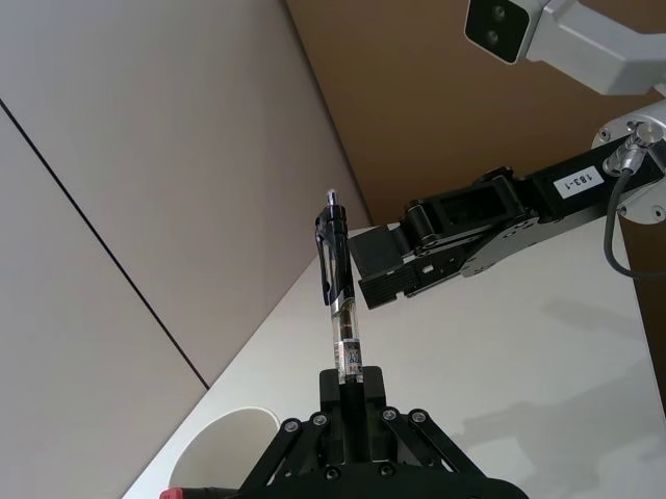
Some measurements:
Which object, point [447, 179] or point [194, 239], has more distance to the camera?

Point [447, 179] is the farther one.

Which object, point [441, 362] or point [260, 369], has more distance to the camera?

Point [260, 369] is the farther one.

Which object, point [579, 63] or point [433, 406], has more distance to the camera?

Point [433, 406] is the farther one.

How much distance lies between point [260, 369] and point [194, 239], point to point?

~20.0 centimeters

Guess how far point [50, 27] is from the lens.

I'd estimate 44.6 centimeters.

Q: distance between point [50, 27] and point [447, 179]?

About 66.8 centimeters, straight-line.

